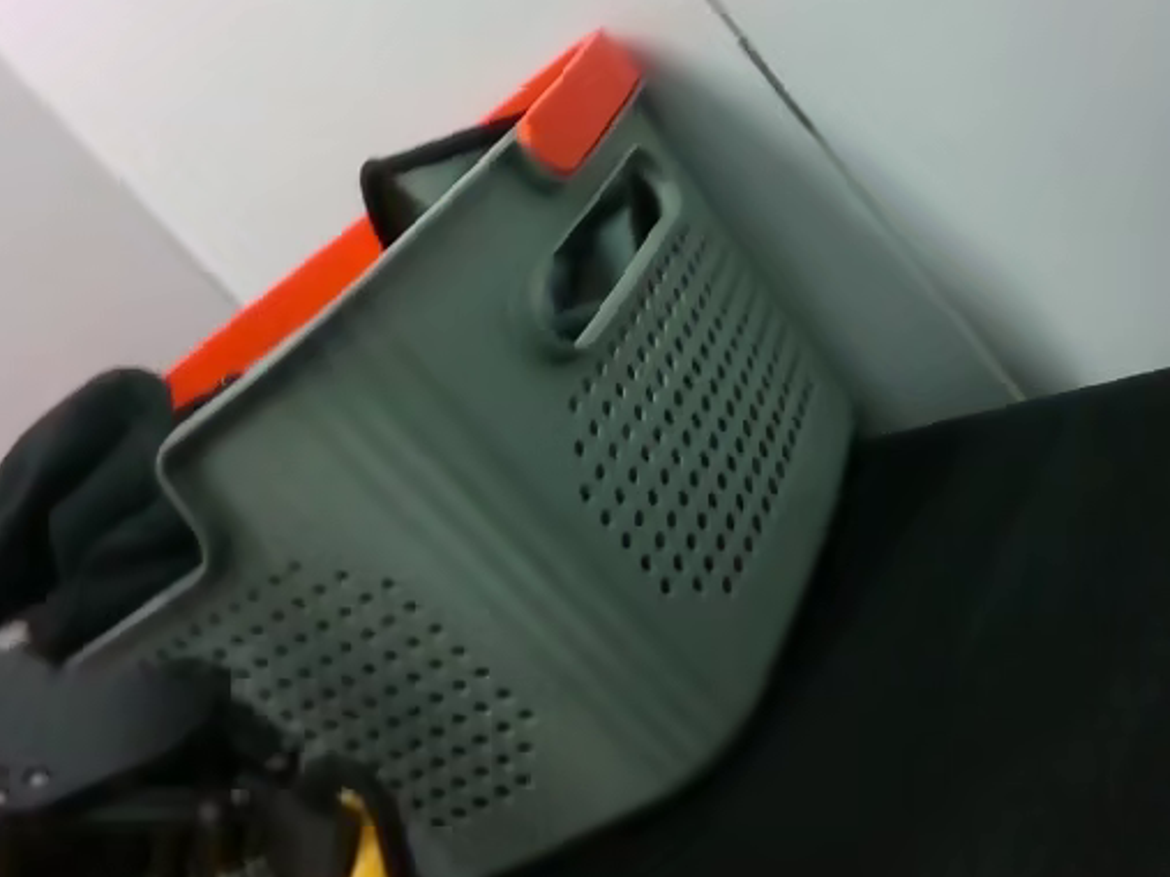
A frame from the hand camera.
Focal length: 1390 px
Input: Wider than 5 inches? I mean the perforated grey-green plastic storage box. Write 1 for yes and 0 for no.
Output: 1
